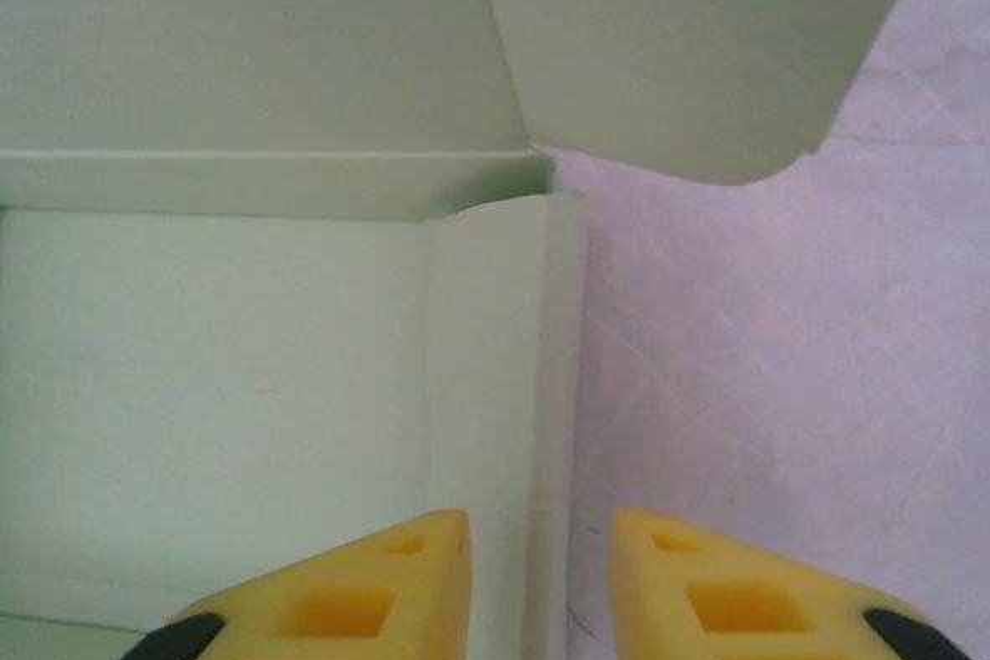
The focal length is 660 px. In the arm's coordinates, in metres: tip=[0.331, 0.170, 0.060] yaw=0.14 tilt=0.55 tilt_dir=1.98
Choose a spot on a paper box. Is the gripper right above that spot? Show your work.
Paper box: pixel (218, 394)
Spot straight below the gripper: (573, 474)
Gap right in the picture ≈ -0.085 m
Gap up in the picture ≈ 0.016 m
Picture right, in the arm's axes = (cos(yaw), sin(yaw)) = (cos(0.14), sin(0.14)) = (0.990, 0.140)
Picture up, in the arm's axes = (-sin(yaw), cos(yaw)) = (-0.140, 0.990)
Move = gap right · picture right + gap up · picture up = -0.085 · (0.990, 0.140) + 0.016 · (-0.140, 0.990) = (-0.086, 0.004) m
New position = tip + move = (0.331, 0.170) + (-0.086, 0.004) = (0.245, 0.174) m
Distance to move = √((-0.086)² + 0.004²) = 0.086 m
Lined up (within 0.02 m)? 0.086 ≥ 0.02, so no
